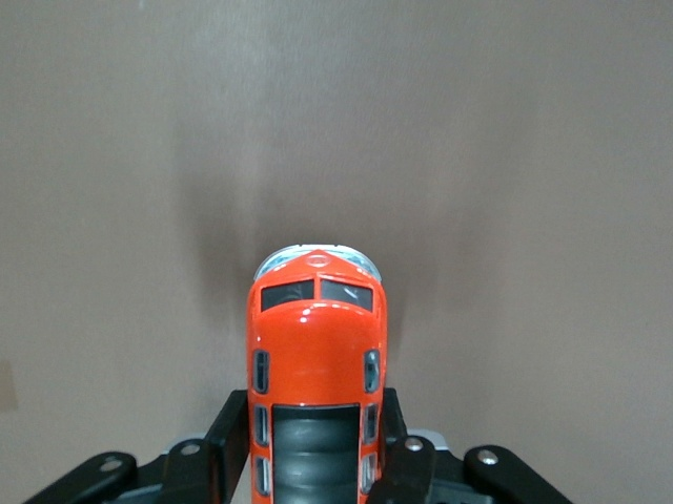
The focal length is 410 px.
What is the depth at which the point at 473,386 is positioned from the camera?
18.4 cm

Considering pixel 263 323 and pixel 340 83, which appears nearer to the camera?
pixel 263 323

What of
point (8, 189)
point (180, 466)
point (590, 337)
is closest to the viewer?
point (180, 466)

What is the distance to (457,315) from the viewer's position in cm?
17.8

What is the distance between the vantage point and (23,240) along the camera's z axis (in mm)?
161

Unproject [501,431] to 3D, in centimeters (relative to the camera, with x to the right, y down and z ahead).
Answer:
(7.5, 8.2, 18.9)

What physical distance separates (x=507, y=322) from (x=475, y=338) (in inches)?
0.62

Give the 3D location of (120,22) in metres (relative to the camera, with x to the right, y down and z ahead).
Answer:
(-0.081, -0.087, 0.150)

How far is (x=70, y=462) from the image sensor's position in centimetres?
17.8

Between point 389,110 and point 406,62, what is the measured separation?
1.9cm

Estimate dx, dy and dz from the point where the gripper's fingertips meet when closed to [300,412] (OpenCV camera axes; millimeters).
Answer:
(-2, -15, -41)

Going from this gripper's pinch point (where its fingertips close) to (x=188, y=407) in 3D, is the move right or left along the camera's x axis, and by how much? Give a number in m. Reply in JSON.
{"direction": "left", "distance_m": 0.056}

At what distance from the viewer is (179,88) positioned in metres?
0.155

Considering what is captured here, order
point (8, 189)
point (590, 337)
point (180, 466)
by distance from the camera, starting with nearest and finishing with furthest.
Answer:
point (180, 466)
point (8, 189)
point (590, 337)

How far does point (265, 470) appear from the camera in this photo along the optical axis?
0.127 metres

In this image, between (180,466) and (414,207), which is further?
(414,207)

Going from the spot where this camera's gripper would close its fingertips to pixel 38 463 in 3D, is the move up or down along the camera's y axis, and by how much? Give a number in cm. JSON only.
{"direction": "down", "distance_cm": 2.8}

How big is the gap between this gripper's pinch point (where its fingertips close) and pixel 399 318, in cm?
5.2

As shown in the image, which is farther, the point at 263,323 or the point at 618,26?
the point at 618,26

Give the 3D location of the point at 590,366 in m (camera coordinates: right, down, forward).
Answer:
(0.116, 0.051, 0.187)

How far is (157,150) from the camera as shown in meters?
0.158

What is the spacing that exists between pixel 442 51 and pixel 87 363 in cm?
19.4

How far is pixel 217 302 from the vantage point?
0.170 meters

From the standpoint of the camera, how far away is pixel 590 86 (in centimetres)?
16.5

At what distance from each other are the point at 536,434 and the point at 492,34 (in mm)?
178

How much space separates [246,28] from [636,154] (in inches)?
6.61

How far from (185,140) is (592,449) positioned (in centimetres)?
23.1
